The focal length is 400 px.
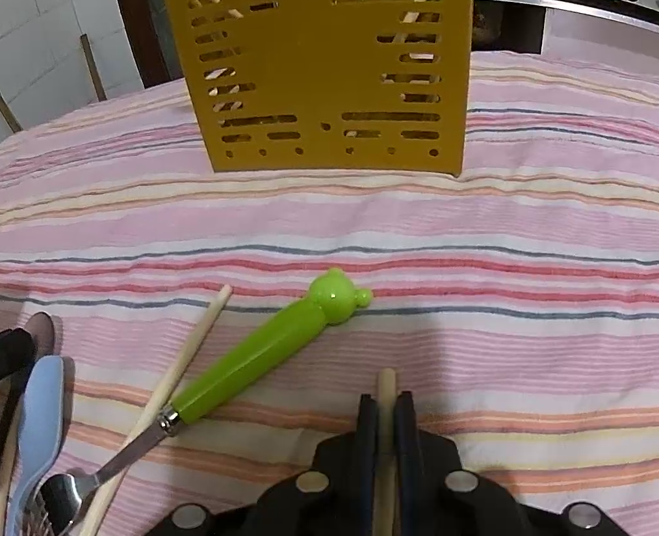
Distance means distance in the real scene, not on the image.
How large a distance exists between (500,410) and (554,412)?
0.74 inches

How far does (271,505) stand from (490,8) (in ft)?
3.513

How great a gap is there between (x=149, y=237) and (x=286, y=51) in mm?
119

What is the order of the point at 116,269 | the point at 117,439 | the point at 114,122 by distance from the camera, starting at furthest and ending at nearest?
the point at 114,122 → the point at 116,269 → the point at 117,439

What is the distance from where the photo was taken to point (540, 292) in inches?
5.53

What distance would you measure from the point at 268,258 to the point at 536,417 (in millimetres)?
125

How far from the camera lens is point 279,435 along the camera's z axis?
0.398ft

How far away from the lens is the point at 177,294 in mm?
170

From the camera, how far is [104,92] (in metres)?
1.526

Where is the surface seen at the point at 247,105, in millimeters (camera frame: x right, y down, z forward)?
(-47, -88, 204)

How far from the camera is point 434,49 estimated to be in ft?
0.529

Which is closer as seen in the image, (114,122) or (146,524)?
(146,524)

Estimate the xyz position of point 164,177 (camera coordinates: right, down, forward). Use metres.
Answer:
(-0.109, -0.060, 0.243)

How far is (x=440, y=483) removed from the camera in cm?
7.5

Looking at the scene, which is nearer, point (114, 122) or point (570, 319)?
point (570, 319)

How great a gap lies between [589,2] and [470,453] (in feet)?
3.515

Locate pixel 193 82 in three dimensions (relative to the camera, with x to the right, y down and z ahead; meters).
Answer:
(-0.078, -0.104, 0.199)

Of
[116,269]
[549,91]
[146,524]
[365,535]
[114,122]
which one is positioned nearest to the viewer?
[365,535]

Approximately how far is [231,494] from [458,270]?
11.8 centimetres

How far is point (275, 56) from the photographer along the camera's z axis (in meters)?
0.180

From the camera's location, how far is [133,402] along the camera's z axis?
13.7cm

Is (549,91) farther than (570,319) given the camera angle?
Yes

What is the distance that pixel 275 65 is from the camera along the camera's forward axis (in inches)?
7.24
